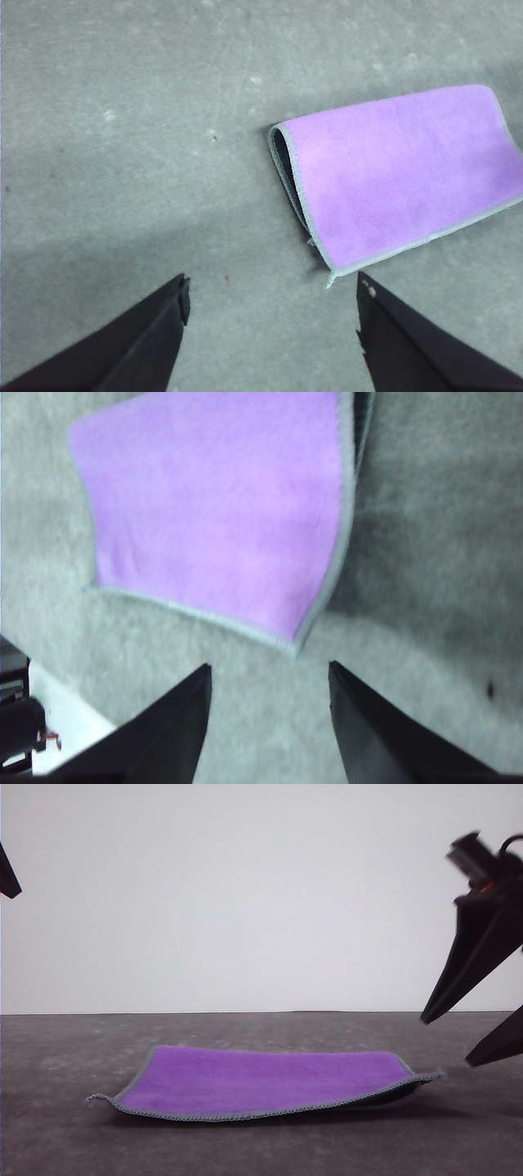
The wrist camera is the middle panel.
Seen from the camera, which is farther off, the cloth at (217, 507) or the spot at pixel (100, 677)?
The spot at pixel (100, 677)
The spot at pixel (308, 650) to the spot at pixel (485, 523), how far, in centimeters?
9.3 cm
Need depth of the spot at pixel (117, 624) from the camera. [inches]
12.0 in
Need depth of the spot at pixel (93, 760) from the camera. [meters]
0.070 m
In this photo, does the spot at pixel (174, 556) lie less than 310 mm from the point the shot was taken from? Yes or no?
Yes
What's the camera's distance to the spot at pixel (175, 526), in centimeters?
22.8 cm
